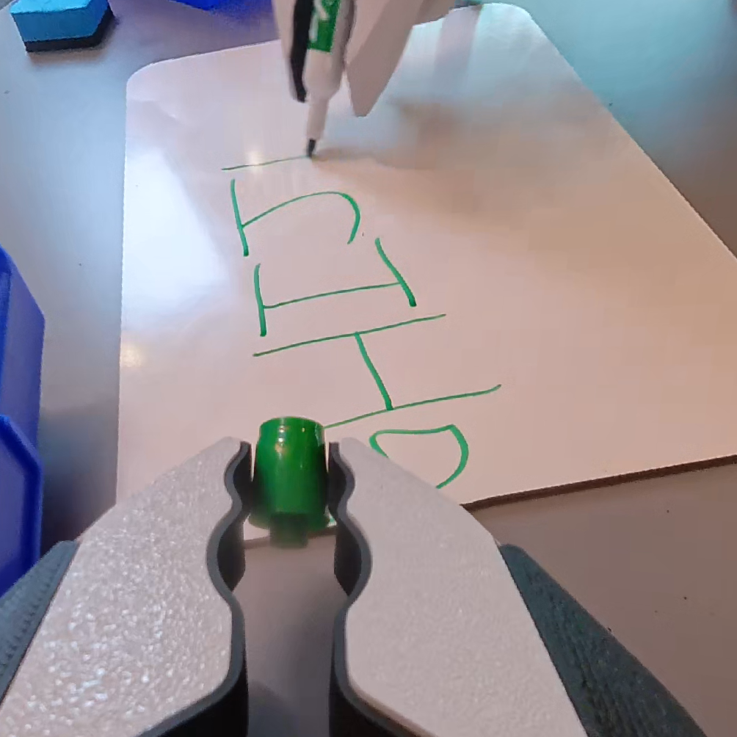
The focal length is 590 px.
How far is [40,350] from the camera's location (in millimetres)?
182

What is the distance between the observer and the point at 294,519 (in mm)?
121

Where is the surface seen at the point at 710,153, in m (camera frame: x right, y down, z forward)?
(0.142, -0.084, 0.302)

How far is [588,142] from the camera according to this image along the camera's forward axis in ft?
1.015

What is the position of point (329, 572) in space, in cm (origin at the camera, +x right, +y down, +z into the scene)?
(-1.2, 6.1, 16.1)

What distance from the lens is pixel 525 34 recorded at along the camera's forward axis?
385 millimetres

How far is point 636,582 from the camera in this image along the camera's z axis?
16.2 cm

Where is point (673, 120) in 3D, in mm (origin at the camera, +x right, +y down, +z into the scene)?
(133, -104, 321)

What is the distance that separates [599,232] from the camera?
0.265 m

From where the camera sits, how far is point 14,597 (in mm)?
73

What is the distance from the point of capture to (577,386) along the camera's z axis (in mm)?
209

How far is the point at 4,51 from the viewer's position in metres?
0.403
